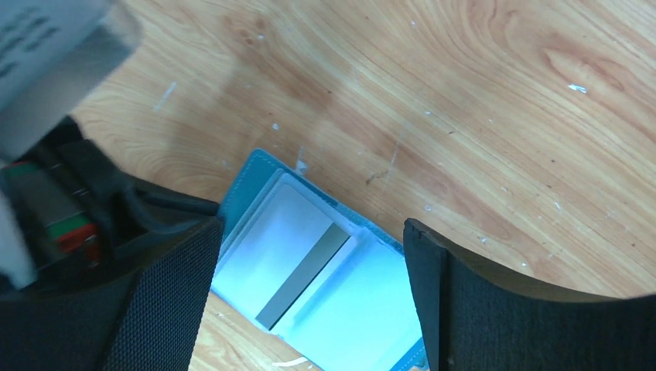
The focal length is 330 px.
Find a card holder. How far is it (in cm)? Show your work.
Pixel: (310, 273)
Opposite edges: (285, 340), (365, 219)
Size in the image = √((365 - 285)² + (340 - 219)²) = 145 px
Physical size ≈ 9.5 cm
Depth = focal length · physical size / size in the image = 330 · 9.5 / 145 = 21.6 cm
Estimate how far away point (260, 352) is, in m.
0.233
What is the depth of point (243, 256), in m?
0.203
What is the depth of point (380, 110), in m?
0.192
